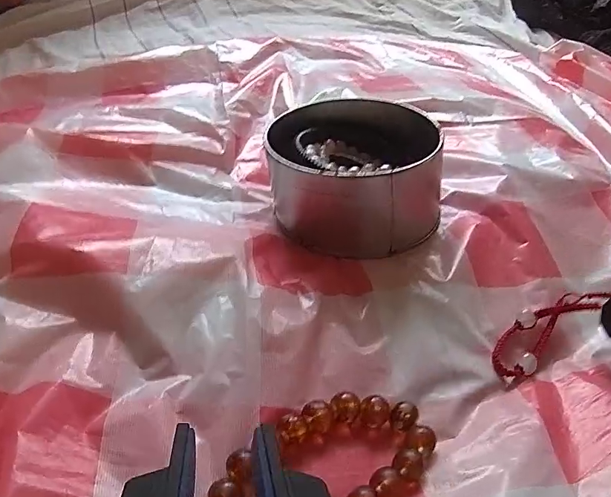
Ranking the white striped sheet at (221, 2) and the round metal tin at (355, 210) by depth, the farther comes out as the white striped sheet.
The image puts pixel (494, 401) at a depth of 16.8cm.
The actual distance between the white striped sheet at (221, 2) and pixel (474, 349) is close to 67.0cm.
